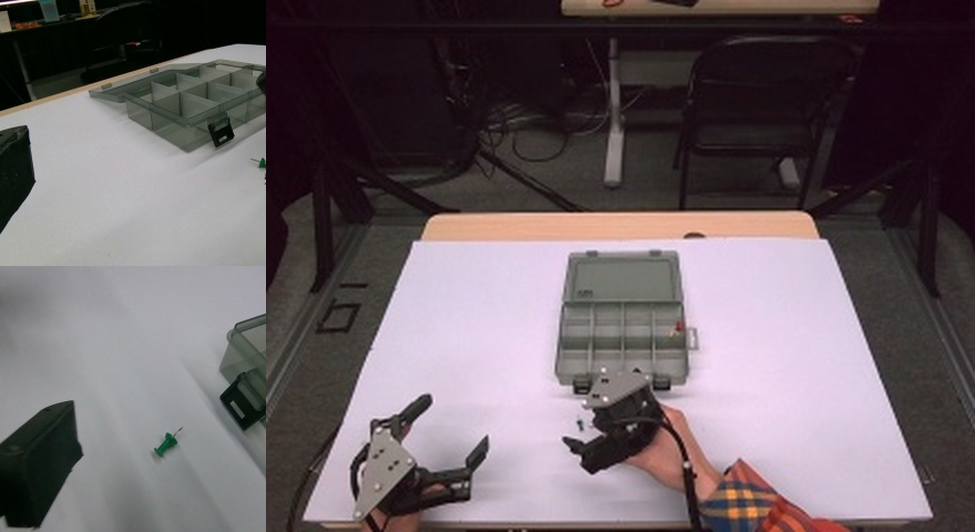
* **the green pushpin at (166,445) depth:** 14.0 centimeters
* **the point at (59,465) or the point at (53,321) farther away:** the point at (53,321)
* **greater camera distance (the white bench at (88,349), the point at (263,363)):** the white bench at (88,349)
